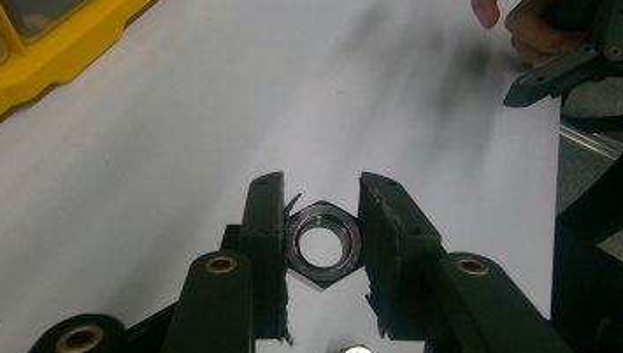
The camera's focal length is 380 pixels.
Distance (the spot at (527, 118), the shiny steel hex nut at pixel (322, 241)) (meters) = 0.20
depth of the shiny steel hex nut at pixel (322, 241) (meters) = 0.21
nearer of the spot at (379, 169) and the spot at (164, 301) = spot at (164, 301)
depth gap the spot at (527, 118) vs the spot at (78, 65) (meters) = 0.08
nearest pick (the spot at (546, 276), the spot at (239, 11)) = spot at (546, 276)
